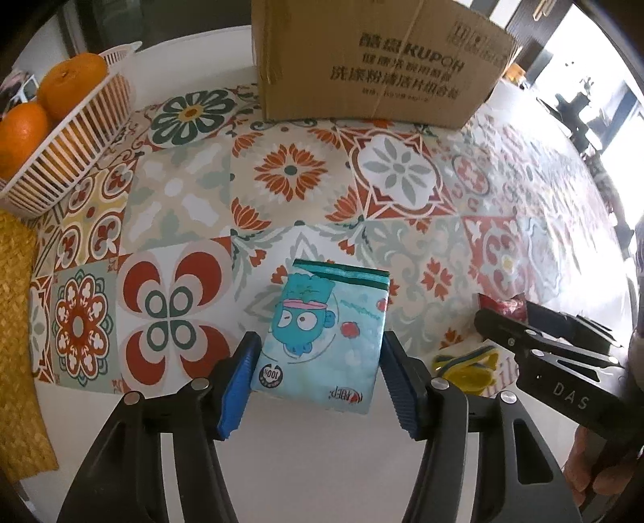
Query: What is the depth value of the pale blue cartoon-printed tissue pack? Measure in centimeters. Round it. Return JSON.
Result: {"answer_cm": 10}
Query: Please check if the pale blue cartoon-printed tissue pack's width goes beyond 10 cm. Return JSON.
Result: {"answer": false}
